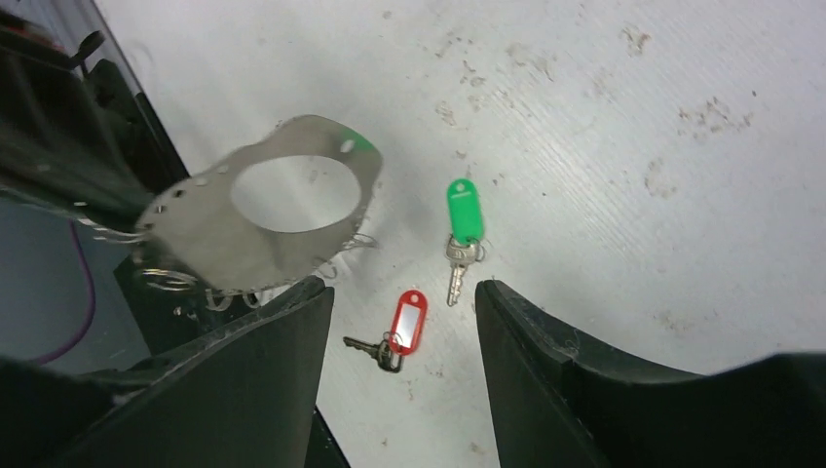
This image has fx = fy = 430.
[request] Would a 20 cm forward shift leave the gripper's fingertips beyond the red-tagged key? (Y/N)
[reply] Y
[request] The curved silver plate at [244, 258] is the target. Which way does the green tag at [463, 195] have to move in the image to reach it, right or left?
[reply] left
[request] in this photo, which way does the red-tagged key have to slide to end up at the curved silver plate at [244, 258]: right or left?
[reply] left
